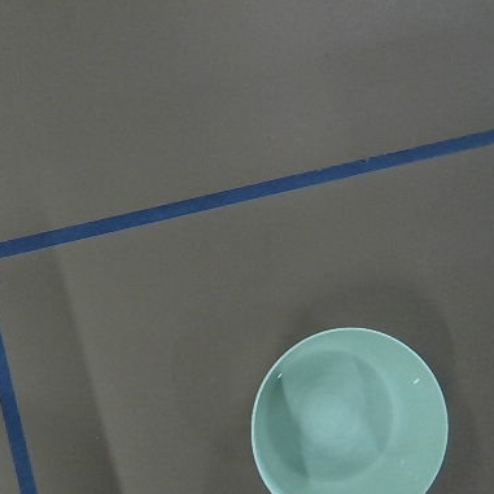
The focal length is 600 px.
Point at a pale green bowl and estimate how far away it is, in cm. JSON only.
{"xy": [349, 427], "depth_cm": 40.0}
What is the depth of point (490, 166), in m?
0.419
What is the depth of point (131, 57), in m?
0.400
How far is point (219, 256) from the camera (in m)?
0.399
